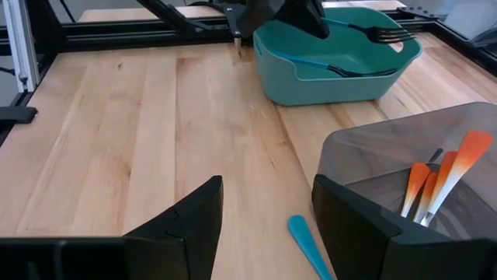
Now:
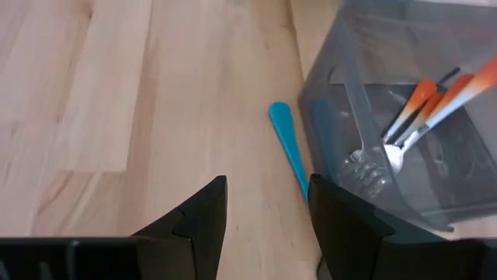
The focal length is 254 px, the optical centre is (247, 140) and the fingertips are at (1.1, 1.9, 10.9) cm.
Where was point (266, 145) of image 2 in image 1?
[292, 260]
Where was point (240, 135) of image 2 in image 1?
[267, 254]
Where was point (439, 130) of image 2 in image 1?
[448, 204]
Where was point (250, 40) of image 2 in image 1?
[258, 162]
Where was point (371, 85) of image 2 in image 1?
[369, 179]
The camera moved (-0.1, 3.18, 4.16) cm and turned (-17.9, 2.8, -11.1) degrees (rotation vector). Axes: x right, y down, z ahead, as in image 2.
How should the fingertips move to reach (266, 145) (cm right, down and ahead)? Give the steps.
Match in image 1: (292, 260)
Lens distortion: small
Corrected for the turn = (292, 260) rotated by (17.9, -2.8, 11.1) degrees = (261, 177)
Shift in y = 177 - 145 = 32 px
Pixels from centre = 177 - 140 = 37 px
Depth = (focal length * move down - pixels from centre * move ahead) / shift = (254 * 3.18 - 37 * 4.16) / 32 = (807.72 - 153.92) / 32 = 653.8 / 32 = 20.4 cm
Right of the camera = (x - centre x) * depth / focal length = (266 - 247) * 20.4 / 254 = 1.5 cm
Down from the camera = (y - centre y) * depth / focal length = (145 - 140) * 20.4 / 254 = 0.4 cm
Offset = (right, down, depth) - fingertips = (1.5, 0.4, 20.4) - (1.1, 1.9, 10.9) = (0.4, -1.5, 9.5) cm
Would the fingertips close on that exact spot? no
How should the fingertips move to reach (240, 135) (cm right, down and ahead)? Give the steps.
Match in image 1: (267, 254)
Lens distortion: small
Corrected for the turn = (267, 254) rotated by (17.9, -2.8, 11.1) degrees = (240, 169)
Shift in y = 169 - 135 = 34 px
Pixels from centre = 169 - 140 = 29 px
Depth = (focal length * move down - pixels from centre * move ahead) / shift = (254 * 3.18 - 29 * 4.16) / 34 = (807.72 - 120.64) / 34 = 687.08 / 34 = 20.2 cm
Right of the camera = (x - centre x) * depth / focal length = (240 - 247) * 20.2 / 254 = -0.6 cm
Down from the camera = (y - centre y) * depth / focal length = (135 - 140) * 20.2 / 254 = -0.4 cm
Offset = (right, down, depth) - fingertips = (-0.6, -0.4, 20.2) - (1.1, 1.9, 10.9) = (-1.7, -2.3, 9.3) cm
Would the fingertips close on that exact spot? no
